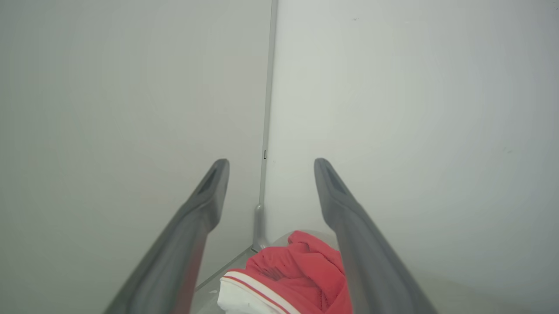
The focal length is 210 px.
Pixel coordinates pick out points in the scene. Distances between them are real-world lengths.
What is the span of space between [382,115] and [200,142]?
50.2 centimetres

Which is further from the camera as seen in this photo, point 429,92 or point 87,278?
point 429,92

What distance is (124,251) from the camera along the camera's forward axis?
44.4cm

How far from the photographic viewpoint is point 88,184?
1.202ft

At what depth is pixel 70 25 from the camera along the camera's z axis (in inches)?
11.82

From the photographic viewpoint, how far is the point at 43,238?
1.063 ft

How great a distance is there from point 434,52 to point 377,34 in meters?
0.147

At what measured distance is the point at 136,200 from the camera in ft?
1.460

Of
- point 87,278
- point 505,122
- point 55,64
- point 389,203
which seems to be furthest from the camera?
point 389,203

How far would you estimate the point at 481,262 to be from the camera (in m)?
0.517

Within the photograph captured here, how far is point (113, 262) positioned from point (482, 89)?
0.897m

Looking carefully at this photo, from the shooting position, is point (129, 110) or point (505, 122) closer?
point (129, 110)

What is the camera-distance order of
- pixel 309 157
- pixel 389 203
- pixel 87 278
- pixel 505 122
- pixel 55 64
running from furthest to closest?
pixel 309 157, pixel 389 203, pixel 505 122, pixel 87 278, pixel 55 64

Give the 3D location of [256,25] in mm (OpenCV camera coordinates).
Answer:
(-66, -375, 633)

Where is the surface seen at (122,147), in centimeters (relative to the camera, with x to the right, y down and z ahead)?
(-29.8, -0.6, 40.1)

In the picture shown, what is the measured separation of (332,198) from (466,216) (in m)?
0.655

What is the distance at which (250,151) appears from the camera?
0.742 meters

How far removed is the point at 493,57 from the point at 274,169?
68.7 centimetres

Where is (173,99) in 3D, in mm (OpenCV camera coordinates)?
(-231, -113, 466)

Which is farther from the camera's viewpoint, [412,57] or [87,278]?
[412,57]

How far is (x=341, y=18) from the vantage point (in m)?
0.606

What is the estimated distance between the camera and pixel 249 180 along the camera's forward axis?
0.775 metres

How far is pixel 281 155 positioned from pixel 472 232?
0.587 meters
